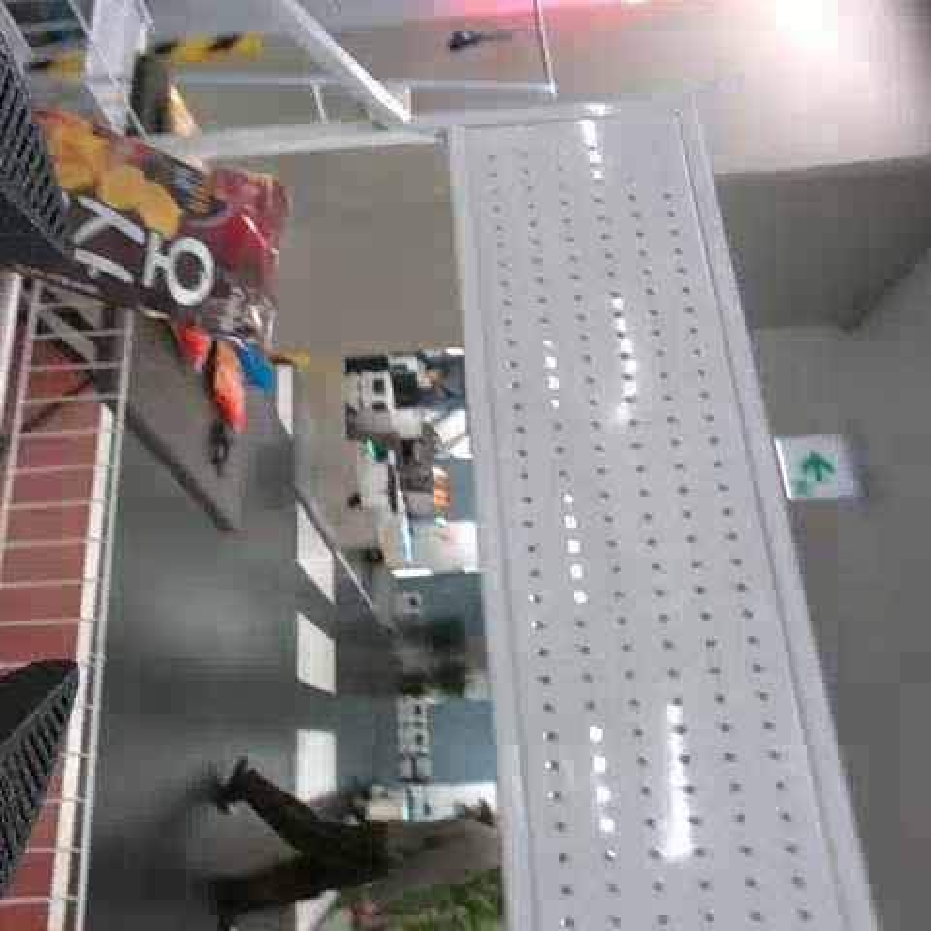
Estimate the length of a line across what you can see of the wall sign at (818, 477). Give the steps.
Real size ≈ 20.9 cm
Edges: (815, 436), (820, 501)
Apparent size = √((820 - 815)² + (501 - 436)²) = 65 px
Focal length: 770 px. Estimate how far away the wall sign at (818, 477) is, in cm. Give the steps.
Distance = focal length · real size / apparent size = 770 · 20.9 / 65 = 247.6 cm
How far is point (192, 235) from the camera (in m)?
0.54
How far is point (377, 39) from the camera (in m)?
2.08
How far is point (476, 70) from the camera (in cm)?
198.1
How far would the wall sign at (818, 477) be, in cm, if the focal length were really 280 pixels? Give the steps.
Distance = focal length · real size / apparent size = 280 · 20.9 / 65 = 90.0 cm
